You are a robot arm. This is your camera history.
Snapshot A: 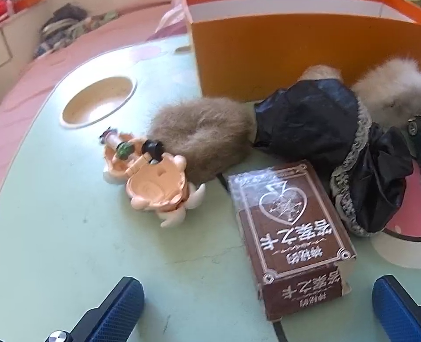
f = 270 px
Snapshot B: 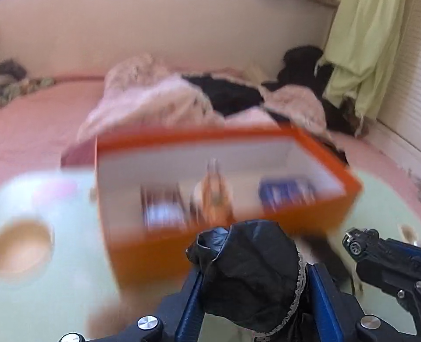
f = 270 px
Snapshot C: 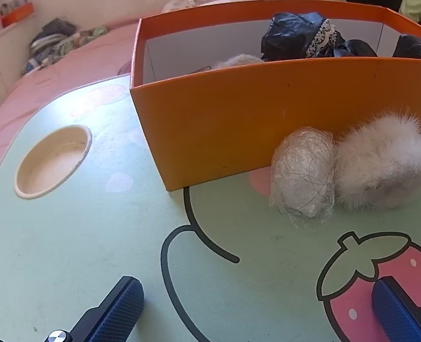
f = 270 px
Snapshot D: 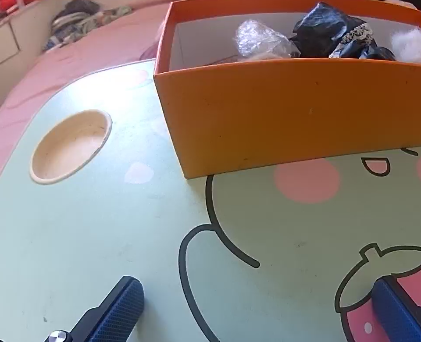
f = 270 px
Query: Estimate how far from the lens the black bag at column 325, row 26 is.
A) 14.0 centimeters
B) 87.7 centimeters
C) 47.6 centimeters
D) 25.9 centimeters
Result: A) 14.0 centimeters
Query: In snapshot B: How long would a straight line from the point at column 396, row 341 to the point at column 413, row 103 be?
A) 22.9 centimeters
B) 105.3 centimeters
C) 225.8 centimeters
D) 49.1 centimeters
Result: B) 105.3 centimeters
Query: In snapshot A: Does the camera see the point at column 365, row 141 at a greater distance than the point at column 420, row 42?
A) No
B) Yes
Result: A) No
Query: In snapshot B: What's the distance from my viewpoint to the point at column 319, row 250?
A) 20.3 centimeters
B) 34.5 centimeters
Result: A) 20.3 centimeters
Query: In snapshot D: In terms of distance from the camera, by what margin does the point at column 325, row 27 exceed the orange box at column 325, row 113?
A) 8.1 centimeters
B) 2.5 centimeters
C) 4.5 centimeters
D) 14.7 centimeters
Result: B) 2.5 centimeters
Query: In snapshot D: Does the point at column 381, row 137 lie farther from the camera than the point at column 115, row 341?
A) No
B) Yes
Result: B) Yes
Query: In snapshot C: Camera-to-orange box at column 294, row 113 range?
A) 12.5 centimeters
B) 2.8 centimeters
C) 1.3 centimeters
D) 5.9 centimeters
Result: A) 12.5 centimeters
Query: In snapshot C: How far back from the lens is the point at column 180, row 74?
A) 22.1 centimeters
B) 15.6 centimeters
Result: A) 22.1 centimeters
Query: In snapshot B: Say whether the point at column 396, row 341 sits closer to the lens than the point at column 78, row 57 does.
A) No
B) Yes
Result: B) Yes
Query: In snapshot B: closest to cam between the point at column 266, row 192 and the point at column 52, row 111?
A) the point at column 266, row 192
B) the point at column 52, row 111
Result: A) the point at column 266, row 192
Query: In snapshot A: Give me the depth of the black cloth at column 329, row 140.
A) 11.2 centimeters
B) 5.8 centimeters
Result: A) 11.2 centimeters
